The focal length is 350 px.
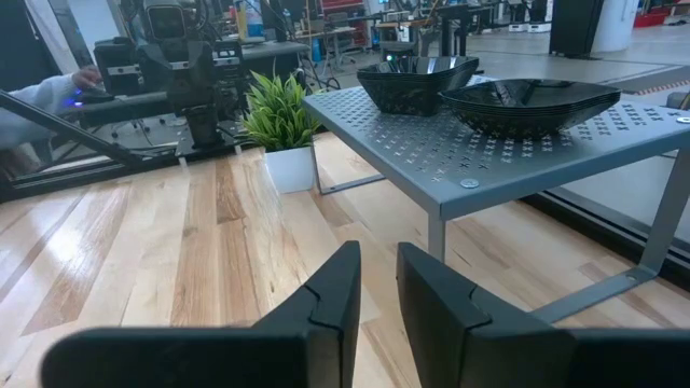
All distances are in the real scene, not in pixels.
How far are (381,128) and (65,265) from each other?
0.410m

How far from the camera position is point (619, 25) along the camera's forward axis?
4.279m

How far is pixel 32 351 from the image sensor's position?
0.988 feet

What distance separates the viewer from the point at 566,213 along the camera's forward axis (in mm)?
367

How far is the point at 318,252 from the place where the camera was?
378 millimetres

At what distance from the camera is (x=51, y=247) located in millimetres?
460

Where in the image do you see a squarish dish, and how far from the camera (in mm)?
(415, 84), 304 mm

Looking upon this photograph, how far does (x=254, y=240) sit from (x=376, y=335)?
202mm

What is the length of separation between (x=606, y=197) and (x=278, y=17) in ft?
5.347

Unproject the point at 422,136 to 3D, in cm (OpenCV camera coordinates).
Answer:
(6.0, -4.6, 26.8)

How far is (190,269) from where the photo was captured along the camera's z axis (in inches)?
14.91

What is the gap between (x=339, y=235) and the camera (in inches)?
15.87

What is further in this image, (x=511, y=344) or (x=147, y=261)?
(x=147, y=261)

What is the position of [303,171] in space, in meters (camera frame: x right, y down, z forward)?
(-0.058, -0.035, 0.502)

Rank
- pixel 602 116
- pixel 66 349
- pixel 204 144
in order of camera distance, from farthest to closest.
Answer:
pixel 204 144, pixel 602 116, pixel 66 349

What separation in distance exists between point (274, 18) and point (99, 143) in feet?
4.097

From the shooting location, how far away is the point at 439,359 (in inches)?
2.83

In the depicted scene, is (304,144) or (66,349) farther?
(304,144)
